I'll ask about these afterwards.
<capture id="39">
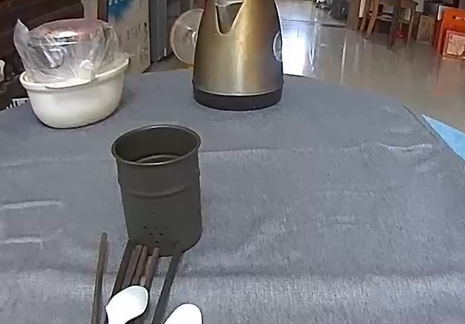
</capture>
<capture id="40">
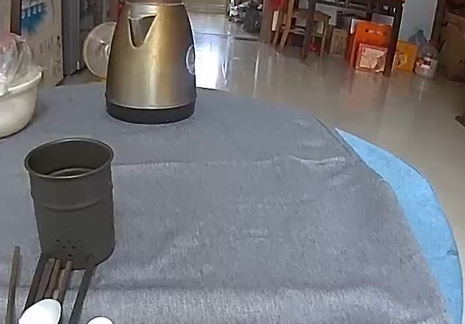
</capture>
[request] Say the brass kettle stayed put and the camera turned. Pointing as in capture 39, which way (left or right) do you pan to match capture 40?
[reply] right
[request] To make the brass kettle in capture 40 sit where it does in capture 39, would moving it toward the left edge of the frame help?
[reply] no
